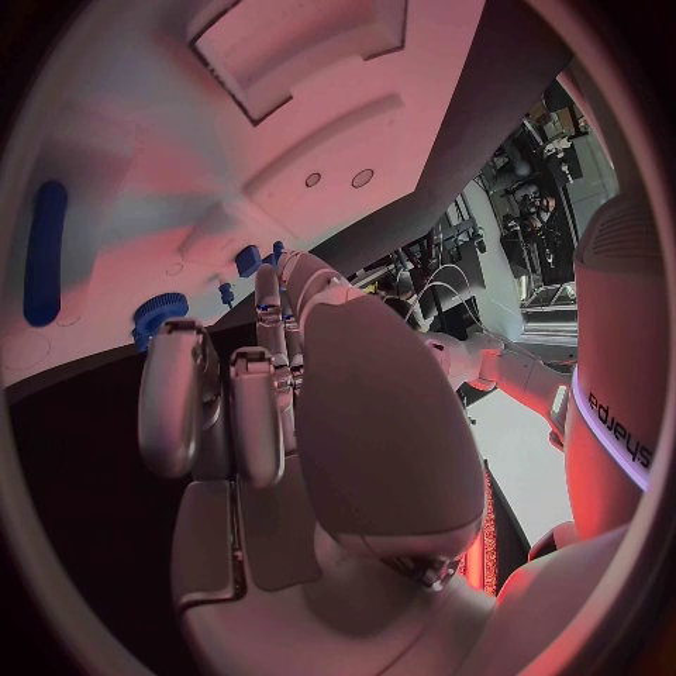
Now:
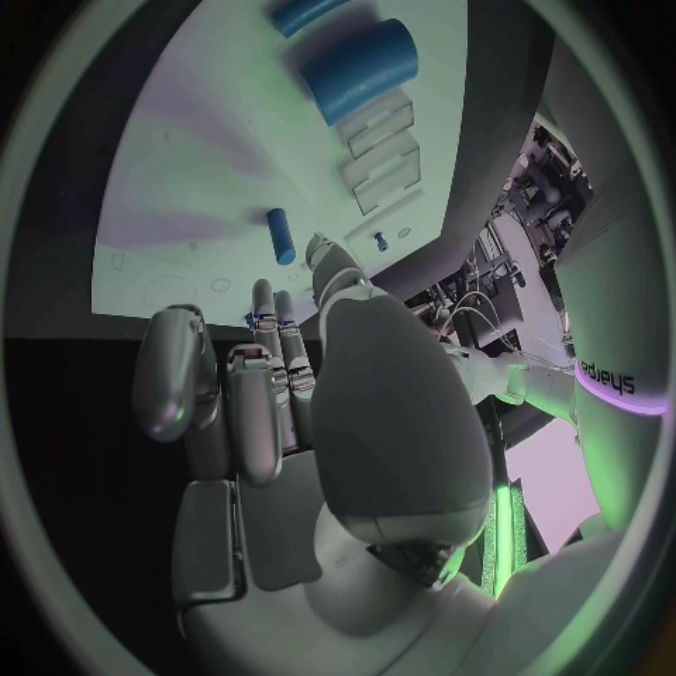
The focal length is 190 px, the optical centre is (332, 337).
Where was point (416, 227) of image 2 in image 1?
[382, 171]
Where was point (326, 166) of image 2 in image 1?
out of view
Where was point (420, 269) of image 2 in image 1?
[382, 233]
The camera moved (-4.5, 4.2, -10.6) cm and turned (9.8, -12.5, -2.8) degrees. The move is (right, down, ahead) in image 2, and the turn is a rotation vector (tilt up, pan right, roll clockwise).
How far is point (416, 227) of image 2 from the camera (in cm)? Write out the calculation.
In image 1: (382, 171)
Lens distortion: too large to triangulate
Depth by eye ≈ 25.5 cm
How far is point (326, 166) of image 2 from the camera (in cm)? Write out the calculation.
In image 1: out of view, so can't triangulate
Depth by eye ≈ 13.3 cm
